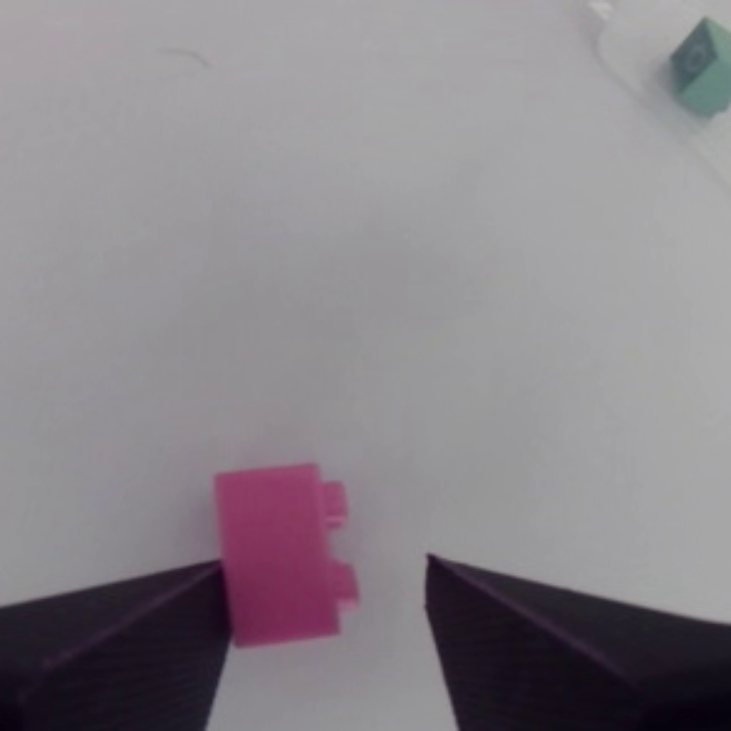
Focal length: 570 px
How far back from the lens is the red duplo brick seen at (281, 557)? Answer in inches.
Somewhere near 4.4 in.

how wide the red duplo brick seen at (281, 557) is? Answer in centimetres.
My estimate is 2.2 cm.

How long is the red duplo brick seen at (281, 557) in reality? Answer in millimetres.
Probably 36 mm.

